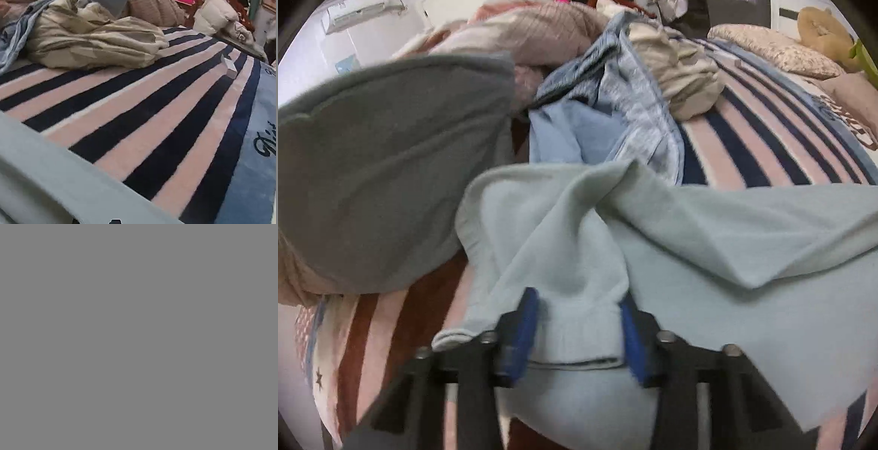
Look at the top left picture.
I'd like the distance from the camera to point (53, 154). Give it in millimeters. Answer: 196
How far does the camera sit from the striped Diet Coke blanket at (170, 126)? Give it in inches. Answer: 11.4
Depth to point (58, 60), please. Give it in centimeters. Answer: 35.7
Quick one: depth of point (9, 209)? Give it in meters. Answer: 0.129
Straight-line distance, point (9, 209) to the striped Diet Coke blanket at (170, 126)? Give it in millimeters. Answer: 216
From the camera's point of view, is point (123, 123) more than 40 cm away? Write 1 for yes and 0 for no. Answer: 0
